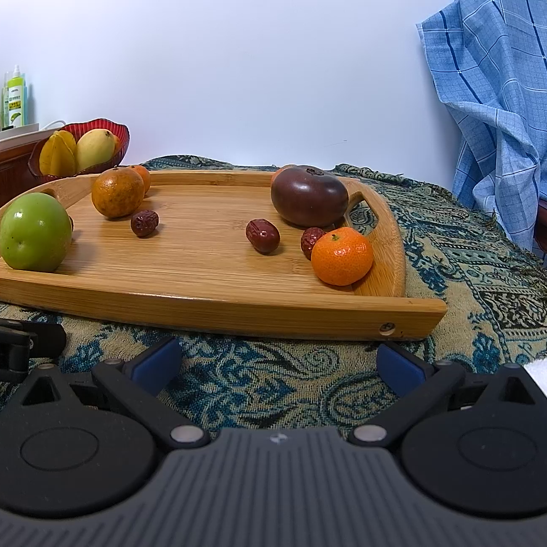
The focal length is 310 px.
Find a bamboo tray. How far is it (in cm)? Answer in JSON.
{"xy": [198, 274], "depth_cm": 19.3}
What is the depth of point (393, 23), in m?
0.524
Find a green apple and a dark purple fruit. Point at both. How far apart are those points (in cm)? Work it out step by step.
Green apple: pixel (34, 228), depth ≈ 15.0 cm
Dark purple fruit: pixel (263, 236), depth ≈ 20.9 cm
Gap in the image plane ≈ 14.2 cm
Depth gap = 20.9 - 15.0 = 5.9 cm
Total distance = sqrt(gap in the image plane^2 + depth gap^2) = sqrt(14.2^2 + 5.9^2) = 15.4 cm
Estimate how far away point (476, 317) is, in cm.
17.7
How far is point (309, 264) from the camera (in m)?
0.210
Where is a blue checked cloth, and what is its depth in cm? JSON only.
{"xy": [516, 73], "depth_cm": 40.0}
